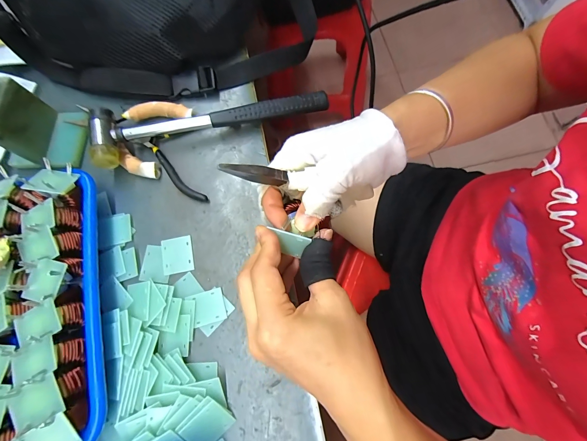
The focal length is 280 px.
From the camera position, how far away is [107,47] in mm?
299

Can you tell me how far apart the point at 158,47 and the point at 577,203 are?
39.4 centimetres

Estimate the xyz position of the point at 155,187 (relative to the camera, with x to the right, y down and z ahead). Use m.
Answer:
(-0.148, -0.035, 0.295)

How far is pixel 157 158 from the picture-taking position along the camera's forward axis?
0.984 feet

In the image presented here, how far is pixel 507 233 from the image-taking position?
25.0 centimetres

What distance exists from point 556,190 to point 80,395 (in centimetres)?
39.3

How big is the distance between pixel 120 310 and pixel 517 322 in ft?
1.111

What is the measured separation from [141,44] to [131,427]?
362 mm

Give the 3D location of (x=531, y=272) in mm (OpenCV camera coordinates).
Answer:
(193, 42, 223)

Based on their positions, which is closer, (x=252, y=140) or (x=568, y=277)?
(x=568, y=277)

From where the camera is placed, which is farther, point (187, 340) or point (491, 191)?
point (491, 191)

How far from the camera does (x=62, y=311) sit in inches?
9.04

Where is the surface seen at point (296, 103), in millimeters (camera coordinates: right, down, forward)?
(4, -126, 295)

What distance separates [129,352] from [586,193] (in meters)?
0.365

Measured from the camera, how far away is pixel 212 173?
295 millimetres

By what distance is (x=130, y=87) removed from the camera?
315 mm

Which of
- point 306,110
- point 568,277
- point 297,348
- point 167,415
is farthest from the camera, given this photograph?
point 306,110

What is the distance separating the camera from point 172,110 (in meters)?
0.309

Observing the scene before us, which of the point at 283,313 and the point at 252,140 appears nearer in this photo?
the point at 283,313

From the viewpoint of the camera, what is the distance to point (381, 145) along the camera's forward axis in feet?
0.640

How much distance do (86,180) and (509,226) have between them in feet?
1.322

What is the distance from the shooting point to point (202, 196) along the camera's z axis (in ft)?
0.926

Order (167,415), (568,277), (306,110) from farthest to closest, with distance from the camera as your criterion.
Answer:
(306,110) → (167,415) → (568,277)
